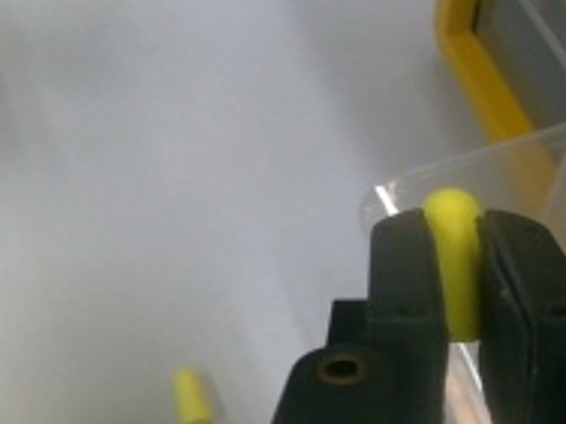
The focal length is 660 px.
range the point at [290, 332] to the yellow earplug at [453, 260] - 20.2 cm.
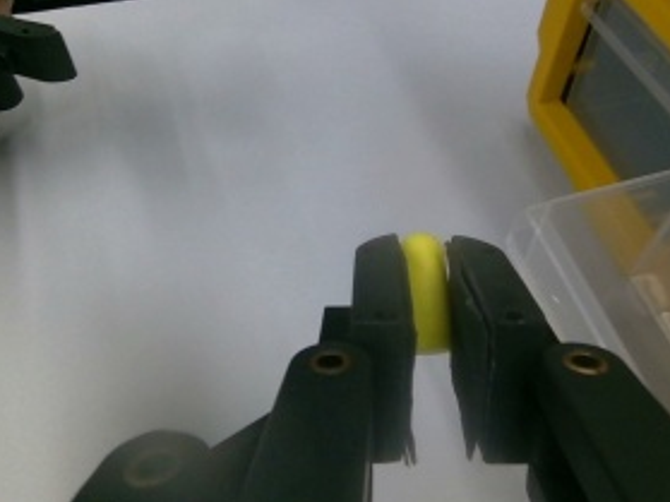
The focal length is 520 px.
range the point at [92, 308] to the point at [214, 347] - 7.0 cm.
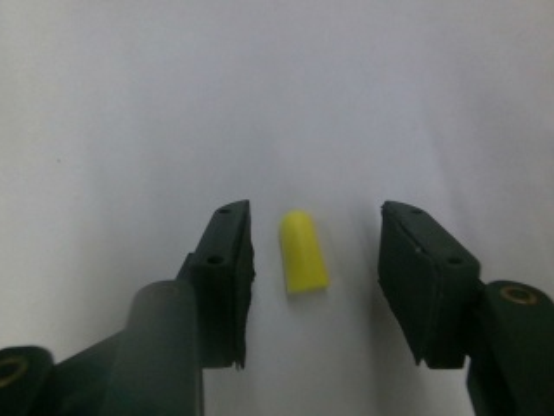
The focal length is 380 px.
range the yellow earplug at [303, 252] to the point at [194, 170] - 4.9 cm.
